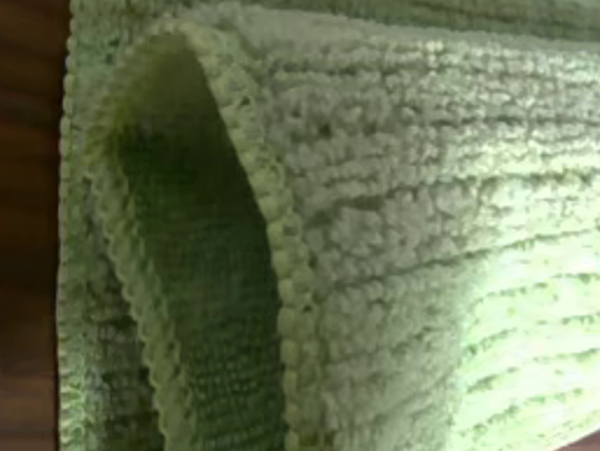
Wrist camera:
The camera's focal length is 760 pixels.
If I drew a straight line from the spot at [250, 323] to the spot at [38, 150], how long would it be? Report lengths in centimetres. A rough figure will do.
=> ~4 centimetres.
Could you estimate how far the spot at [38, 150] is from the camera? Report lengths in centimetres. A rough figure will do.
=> ~11 centimetres.
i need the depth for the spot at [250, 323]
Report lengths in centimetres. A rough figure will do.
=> ~11 centimetres.
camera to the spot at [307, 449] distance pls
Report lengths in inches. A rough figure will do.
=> ~3 inches.
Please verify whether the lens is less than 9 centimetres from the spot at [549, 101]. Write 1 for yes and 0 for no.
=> 0
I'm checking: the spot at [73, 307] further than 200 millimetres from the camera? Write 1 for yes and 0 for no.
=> 0
